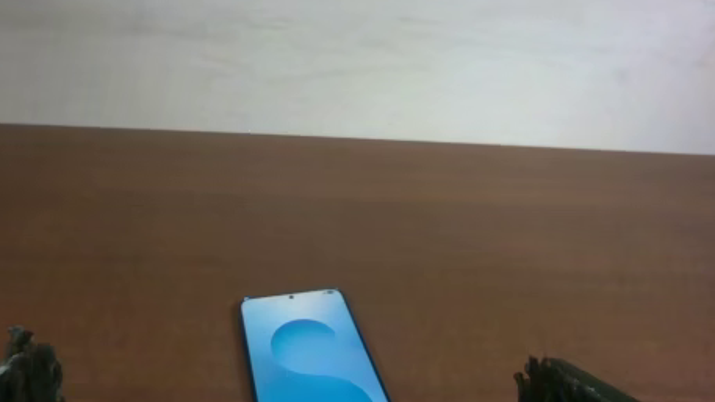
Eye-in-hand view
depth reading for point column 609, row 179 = 0.61 m.
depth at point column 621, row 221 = 0.53 m.
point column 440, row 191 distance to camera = 0.54 m.
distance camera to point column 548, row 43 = 0.61 m.
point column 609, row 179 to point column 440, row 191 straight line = 0.21 m.
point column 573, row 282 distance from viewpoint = 0.43 m.
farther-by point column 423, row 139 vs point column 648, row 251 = 0.17 m.
